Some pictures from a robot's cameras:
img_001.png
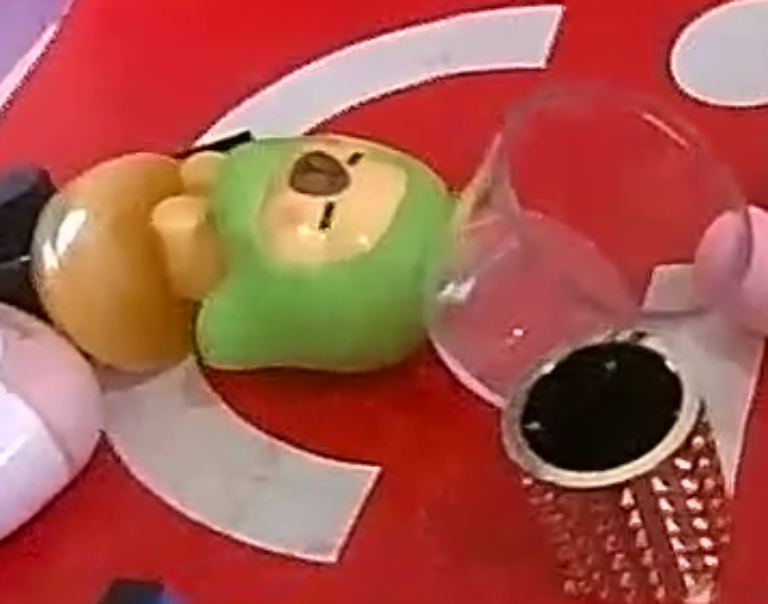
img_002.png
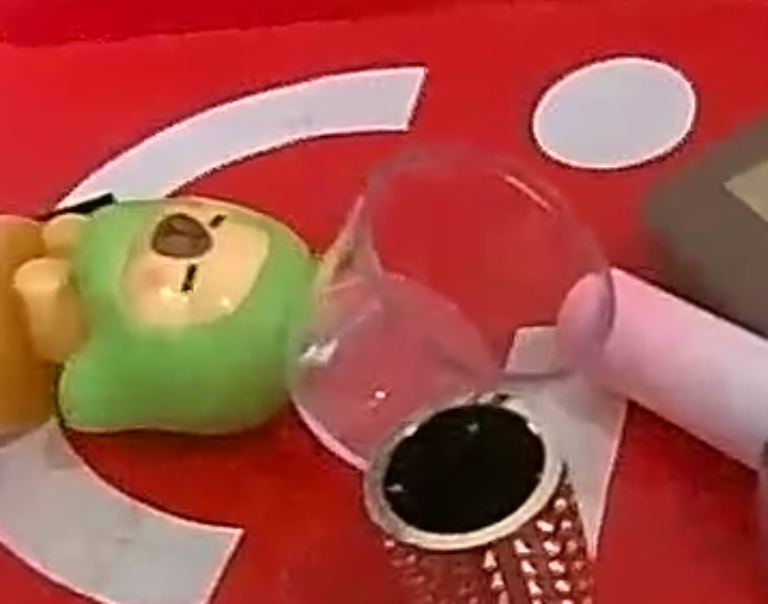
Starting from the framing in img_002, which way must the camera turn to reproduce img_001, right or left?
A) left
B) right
A
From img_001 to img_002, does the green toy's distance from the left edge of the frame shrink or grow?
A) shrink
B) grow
A
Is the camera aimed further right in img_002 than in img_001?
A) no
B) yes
B
